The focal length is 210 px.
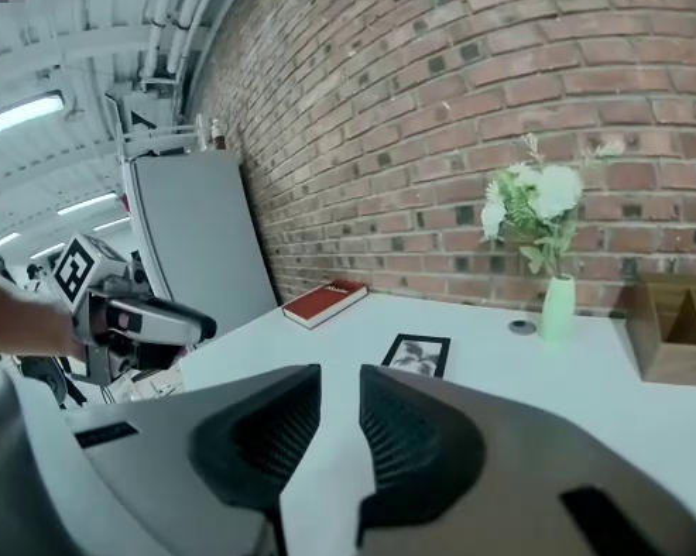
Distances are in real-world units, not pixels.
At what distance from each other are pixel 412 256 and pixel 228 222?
0.877 metres

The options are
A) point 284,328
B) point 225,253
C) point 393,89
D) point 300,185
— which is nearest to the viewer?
point 393,89

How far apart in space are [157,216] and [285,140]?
0.643 metres

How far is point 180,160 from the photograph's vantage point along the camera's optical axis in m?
0.735

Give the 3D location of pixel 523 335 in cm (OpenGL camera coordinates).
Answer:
(34.5, -11.8, -35.3)

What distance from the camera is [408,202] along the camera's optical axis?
522mm

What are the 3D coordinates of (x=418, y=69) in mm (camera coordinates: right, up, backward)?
(168, 477, -354)

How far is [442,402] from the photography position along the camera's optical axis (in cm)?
7.2

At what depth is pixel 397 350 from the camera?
0.410 m

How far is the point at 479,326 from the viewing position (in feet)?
1.391

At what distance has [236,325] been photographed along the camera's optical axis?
1015 millimetres

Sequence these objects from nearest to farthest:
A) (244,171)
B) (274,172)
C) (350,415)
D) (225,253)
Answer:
(350,415)
(274,172)
(225,253)
(244,171)

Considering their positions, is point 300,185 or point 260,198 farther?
point 260,198

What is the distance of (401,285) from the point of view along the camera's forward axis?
0.640 metres

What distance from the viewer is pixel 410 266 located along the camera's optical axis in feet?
1.947

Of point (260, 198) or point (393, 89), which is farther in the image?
point (260, 198)

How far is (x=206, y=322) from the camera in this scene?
0.195 metres

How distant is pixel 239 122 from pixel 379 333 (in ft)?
4.143

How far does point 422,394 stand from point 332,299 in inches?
23.18

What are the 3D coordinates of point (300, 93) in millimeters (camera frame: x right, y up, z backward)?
(-169, 654, -598)

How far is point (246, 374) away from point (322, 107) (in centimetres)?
79.6

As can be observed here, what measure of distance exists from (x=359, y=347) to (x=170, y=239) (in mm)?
910

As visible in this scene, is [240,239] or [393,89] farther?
[240,239]
